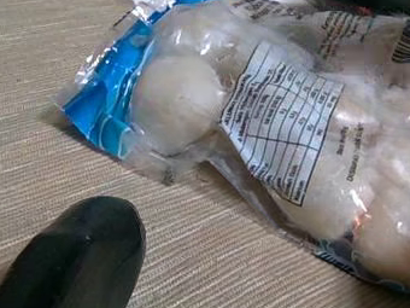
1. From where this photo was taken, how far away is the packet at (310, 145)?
The depth is 11.3 centimetres.
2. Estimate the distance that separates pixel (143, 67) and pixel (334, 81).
Close to 5.2 centimetres.
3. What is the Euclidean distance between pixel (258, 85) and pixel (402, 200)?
I'd say 4.6 centimetres.
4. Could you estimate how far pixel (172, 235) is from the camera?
11.6 centimetres from the camera.
